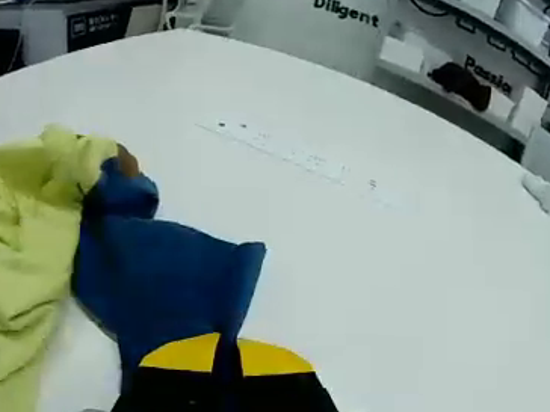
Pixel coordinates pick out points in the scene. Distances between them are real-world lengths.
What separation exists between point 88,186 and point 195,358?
0.166m

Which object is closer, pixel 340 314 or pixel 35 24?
pixel 340 314

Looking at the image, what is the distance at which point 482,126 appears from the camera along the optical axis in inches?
77.31

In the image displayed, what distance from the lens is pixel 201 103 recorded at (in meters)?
0.478

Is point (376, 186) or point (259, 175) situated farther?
point (376, 186)

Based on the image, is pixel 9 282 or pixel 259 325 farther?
pixel 259 325

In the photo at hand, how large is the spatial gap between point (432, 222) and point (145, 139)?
383 mm

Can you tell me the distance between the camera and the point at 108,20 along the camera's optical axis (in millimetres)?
1711

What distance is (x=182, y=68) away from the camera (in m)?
0.594

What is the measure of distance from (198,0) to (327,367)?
2.535 meters

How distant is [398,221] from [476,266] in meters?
0.128

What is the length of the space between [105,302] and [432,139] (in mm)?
701

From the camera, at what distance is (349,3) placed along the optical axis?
81.14 inches

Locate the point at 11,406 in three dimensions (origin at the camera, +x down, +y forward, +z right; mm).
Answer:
(125, 111, -147)

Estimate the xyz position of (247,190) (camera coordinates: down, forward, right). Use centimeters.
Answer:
(-1.6, 33.3, -2.9)

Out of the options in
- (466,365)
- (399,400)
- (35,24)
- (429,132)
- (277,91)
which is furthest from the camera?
(35,24)

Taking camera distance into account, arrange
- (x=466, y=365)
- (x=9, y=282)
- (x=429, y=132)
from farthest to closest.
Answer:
(x=429, y=132) → (x=466, y=365) → (x=9, y=282)

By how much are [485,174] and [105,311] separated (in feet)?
2.439

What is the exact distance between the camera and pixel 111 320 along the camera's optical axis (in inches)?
6.35

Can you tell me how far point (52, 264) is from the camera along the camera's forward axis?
6.42 inches

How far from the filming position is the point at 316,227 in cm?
32.0

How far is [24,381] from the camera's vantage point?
0.416 feet

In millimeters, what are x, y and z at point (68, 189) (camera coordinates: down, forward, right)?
(-11, 199, -151)
